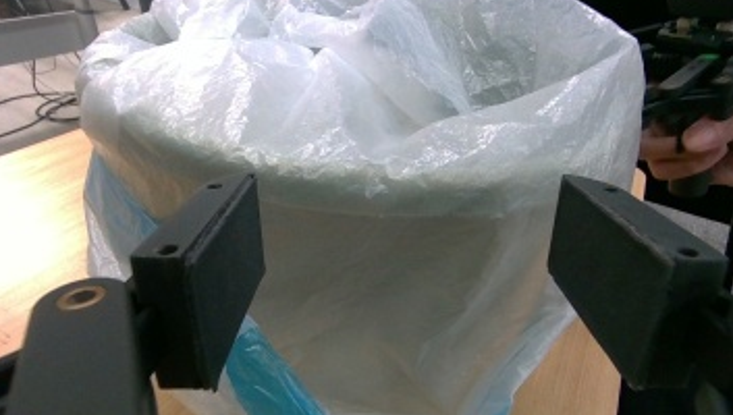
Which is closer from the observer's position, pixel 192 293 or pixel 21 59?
pixel 192 293

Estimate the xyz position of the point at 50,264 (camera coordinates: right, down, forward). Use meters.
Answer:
(-0.244, 0.044, 0.353)

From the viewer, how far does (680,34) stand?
0.252 metres

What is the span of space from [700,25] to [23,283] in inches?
18.72

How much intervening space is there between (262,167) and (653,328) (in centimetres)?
9.4

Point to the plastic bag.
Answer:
[378,102]

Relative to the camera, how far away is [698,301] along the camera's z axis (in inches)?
2.83

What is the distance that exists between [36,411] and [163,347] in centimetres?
2.4

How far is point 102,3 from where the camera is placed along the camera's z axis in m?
3.340

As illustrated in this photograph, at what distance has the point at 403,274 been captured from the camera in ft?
0.471

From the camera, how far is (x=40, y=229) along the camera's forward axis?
0.386m

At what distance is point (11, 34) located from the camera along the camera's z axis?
1646 millimetres

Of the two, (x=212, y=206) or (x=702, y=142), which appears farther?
(x=702, y=142)

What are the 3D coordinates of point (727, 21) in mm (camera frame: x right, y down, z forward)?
(193, -99, 235)

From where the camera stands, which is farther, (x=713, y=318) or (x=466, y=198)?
(x=466, y=198)

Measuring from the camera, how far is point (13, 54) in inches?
65.72

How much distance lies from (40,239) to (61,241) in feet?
0.058

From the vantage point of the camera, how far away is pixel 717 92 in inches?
8.43
